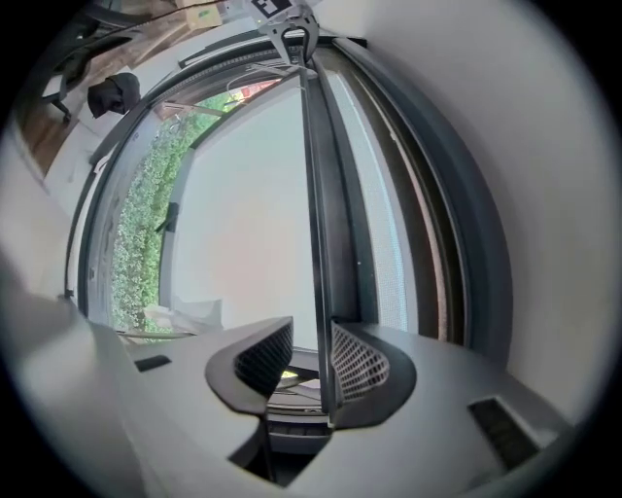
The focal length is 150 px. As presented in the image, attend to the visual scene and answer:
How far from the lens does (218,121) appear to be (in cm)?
46.4

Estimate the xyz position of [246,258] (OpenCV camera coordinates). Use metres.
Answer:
(-0.145, 0.028, 0.310)

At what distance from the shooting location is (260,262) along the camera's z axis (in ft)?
0.97

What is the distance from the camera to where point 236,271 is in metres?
0.32

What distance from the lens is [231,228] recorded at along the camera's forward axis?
343 millimetres

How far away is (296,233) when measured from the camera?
10.83 inches

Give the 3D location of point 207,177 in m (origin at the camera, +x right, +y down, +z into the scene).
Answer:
(-0.382, -0.250, 0.445)

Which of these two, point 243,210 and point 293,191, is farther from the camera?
point 243,210

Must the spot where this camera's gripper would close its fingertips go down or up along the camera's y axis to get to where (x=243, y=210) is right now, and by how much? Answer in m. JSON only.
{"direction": "up", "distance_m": 0.139}

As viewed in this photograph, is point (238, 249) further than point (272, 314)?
Yes

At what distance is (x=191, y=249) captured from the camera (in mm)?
405

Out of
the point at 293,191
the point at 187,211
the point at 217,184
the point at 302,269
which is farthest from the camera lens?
the point at 187,211

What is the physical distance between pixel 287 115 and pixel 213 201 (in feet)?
1.15

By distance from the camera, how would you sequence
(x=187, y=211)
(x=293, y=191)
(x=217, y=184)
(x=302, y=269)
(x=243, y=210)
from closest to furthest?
(x=302, y=269)
(x=293, y=191)
(x=243, y=210)
(x=217, y=184)
(x=187, y=211)

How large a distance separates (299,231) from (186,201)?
56.4cm

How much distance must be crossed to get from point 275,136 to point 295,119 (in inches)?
3.05

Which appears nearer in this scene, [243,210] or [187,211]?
[243,210]

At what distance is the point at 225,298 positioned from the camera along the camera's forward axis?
314 millimetres

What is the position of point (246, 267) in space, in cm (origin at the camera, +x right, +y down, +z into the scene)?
(-14.4, 5.0, 30.6)

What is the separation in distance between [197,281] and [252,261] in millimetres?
231

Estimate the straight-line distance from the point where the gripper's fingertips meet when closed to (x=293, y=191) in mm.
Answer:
254

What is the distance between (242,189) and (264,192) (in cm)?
8.4

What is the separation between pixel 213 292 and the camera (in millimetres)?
334

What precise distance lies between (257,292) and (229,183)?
322 millimetres

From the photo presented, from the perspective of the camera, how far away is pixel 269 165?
0.34 meters

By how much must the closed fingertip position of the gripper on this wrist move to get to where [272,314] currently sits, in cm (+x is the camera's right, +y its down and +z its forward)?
(-6.8, 8.1, 15.8)
